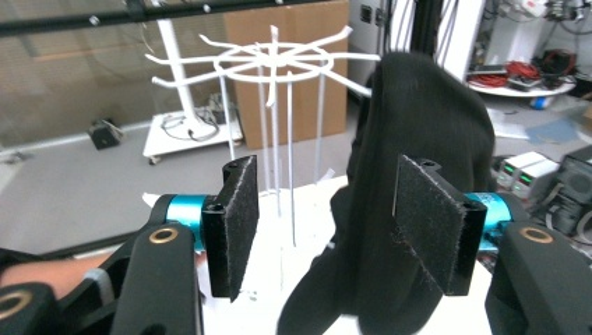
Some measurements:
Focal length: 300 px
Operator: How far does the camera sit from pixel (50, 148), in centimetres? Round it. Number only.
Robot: 235
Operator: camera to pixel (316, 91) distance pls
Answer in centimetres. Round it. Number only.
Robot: 197
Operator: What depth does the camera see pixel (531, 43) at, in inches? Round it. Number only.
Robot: 91
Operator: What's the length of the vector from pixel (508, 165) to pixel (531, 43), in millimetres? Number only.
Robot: 1403
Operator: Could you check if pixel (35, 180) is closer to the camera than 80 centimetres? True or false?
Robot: false
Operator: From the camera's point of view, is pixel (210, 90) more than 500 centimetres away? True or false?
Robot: false
